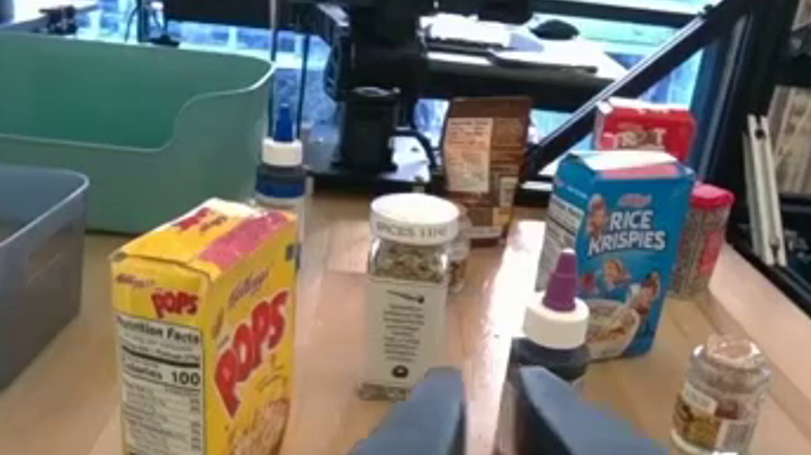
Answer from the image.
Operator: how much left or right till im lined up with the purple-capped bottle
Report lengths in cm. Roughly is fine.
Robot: 5 cm right
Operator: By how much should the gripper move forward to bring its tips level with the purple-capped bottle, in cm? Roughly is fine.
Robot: About 20 cm
